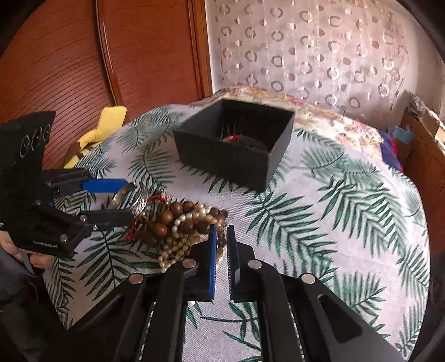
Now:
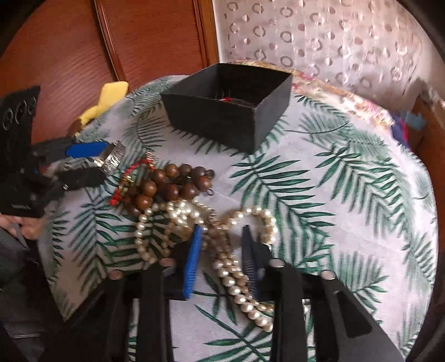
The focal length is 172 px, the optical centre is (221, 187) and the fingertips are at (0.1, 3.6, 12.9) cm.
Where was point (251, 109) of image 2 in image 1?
[265, 154]
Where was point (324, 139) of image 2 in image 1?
[323, 173]
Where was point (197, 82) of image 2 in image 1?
[205, 118]
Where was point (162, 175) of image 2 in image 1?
[179, 208]
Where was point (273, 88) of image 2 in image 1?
[281, 132]
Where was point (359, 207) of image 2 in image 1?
[357, 233]
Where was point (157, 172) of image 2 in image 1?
[174, 205]
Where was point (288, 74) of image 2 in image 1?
[291, 113]
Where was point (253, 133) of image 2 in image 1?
[266, 175]
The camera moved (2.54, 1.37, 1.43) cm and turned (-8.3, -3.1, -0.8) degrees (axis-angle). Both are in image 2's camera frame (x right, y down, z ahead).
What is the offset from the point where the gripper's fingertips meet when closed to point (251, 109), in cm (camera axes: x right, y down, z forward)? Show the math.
In image 1: (265, 154)
Lens distortion: small
Without the rotation = (265, 154) rotated by (8.3, 3.1, 0.8) degrees = (278, 127)
Shift in x = 278 − 251 = 27 px
Pixels from centre = 278 − 221 = 57 px
Depth = (focal length × move right − pixels from centre × move ahead) / shift = (172 × 2.54 − 57 × 1.43) / 27 = (436.88 − 81.51) / 27 = 355.37 / 27 = 13.2 cm
Right of the camera ≈ 2.5 cm
Down from the camera ≈ -6.6 cm
From the fingertips = (right, down, depth) − fingertips = (2.5, -6.6, 13.2) − (0.1, 3.6, 12.9) = (2.4, -10.2, 0.3) cm
Between the fingers? no
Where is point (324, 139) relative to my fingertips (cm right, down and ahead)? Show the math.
In image 1: (323, 173)
Lens distortion: large, but it mostly cancels out here
Without the rotation = (323, 173) rotated by (8.3, 3.1, 0.8) degrees = (339, 148)
Shift in x = 339 − 324 = 15 px
Pixels from centre = 339 − 221 = 118 px
Depth = (focal length × move right − pixels from centre × move ahead) / shift = (172 × 2.54 − 118 × 1.43) / 15 = (436.88 − 168.74) / 15 = 268.14 / 15 = 17.9 cm
Right of the camera ≈ 12.7 cm
Down from the camera ≈ -6.0 cm
From the fingertips = (right, down, depth) − fingertips = (12.7, -6.0, 17.9) − (0.1, 3.6, 12.9) = (12.6, -9.6, 5.0) cm
Between the fingers? no
